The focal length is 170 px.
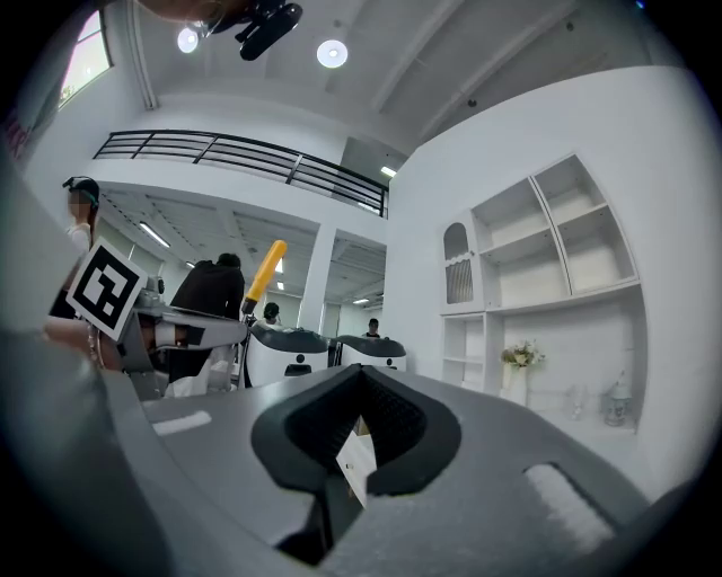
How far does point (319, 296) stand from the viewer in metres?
1.826

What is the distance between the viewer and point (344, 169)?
246.7cm

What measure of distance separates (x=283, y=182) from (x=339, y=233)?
1.103 meters

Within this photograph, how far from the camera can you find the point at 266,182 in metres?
1.739

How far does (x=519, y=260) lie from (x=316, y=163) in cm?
283.4

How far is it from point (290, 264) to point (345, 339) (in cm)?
307.5

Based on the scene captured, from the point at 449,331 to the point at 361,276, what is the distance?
11.377ft

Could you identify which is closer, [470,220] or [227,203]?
[470,220]

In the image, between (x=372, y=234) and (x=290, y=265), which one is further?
(x=290, y=265)

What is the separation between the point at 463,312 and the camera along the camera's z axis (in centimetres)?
83.0

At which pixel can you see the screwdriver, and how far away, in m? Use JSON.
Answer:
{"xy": [265, 271], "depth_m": 0.206}

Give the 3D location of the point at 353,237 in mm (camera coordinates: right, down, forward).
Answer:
(-108, -623, 2223)

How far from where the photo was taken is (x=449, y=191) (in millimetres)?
1347

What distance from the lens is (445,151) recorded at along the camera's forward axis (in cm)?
144.9

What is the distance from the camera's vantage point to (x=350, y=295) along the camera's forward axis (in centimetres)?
612.5

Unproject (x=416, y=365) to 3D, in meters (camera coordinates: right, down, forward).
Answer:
(0.478, 0.712, 1.360)

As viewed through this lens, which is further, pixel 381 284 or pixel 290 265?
pixel 381 284

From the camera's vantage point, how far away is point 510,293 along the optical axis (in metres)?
0.803
